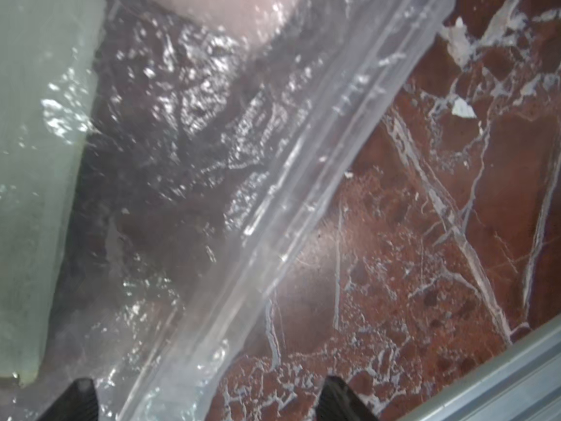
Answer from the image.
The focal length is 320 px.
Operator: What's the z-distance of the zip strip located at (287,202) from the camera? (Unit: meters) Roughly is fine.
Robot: 0.18 meters
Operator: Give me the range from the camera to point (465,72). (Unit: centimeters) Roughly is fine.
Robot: 21 centimeters
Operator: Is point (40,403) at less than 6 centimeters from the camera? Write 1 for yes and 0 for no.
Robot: 0
